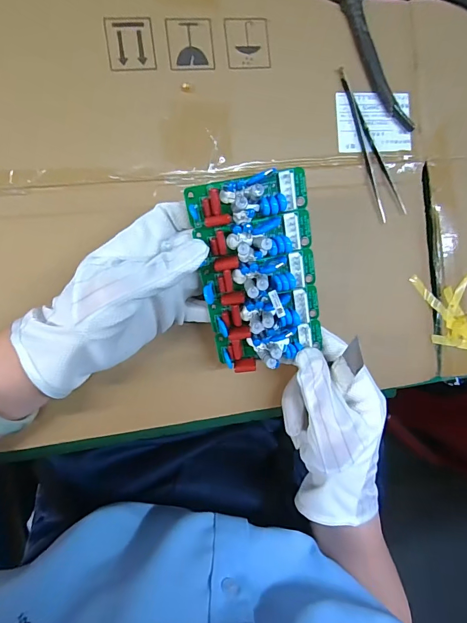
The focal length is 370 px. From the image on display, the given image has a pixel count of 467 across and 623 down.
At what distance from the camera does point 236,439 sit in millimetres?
415

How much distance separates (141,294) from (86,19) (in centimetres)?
22.9

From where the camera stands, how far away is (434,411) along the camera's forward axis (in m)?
0.855

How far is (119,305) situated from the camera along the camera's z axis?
22.2cm

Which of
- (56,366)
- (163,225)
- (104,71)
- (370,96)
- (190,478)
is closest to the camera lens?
(56,366)

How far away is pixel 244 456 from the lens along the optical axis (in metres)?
0.410

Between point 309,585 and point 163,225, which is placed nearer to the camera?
point 163,225

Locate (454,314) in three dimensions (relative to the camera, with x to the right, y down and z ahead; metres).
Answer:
(0.205, 0.002, 0.346)

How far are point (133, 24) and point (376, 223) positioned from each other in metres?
0.256

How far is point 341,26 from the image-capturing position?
0.313 meters

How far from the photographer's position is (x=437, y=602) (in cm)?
137.6

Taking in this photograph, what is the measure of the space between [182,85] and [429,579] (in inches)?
69.47

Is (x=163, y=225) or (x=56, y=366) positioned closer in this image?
(x=56, y=366)

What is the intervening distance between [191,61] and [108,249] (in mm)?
179

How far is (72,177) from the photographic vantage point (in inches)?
11.53

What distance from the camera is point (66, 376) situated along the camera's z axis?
0.780 ft

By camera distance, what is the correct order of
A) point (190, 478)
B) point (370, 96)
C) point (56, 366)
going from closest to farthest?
point (56, 366), point (370, 96), point (190, 478)

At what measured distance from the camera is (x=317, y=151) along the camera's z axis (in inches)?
12.70

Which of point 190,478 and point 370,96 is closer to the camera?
point 370,96

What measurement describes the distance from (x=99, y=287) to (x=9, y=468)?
2.445 ft

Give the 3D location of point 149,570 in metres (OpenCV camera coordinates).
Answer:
(-0.057, 0.174, 0.251)

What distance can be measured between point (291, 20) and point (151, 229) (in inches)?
8.74

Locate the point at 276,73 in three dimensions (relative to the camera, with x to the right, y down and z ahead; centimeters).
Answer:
(3.6, -19.9, 31.1)
